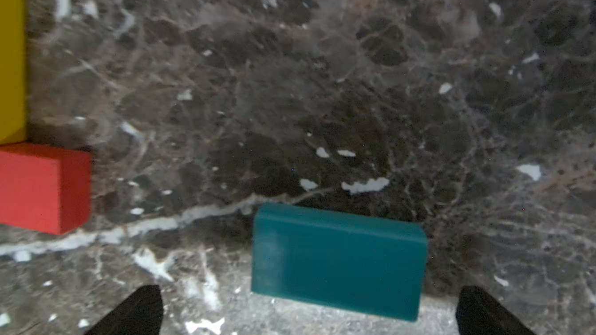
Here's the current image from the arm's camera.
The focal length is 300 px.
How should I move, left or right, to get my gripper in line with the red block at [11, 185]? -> left
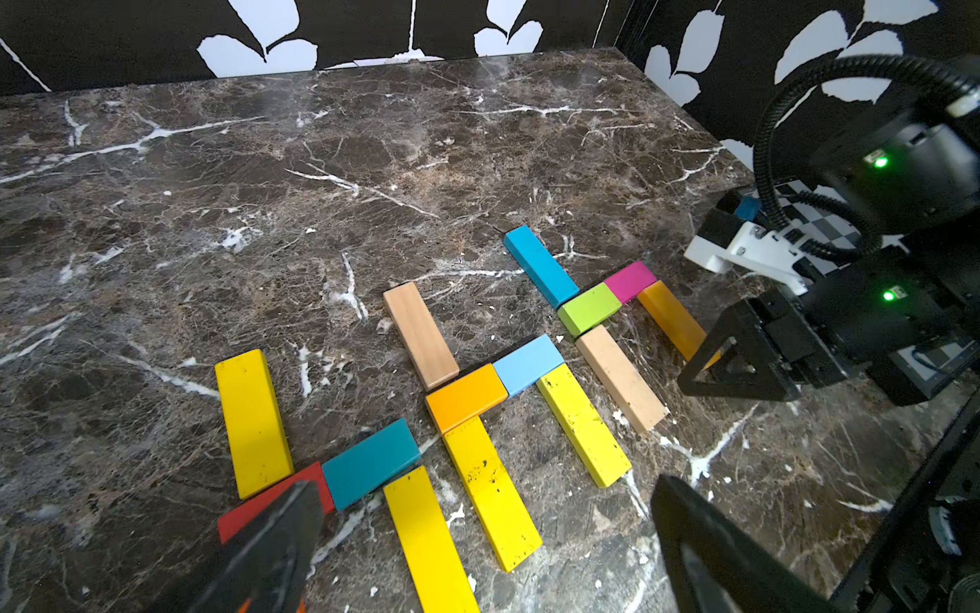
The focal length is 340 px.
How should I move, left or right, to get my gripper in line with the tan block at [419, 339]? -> left
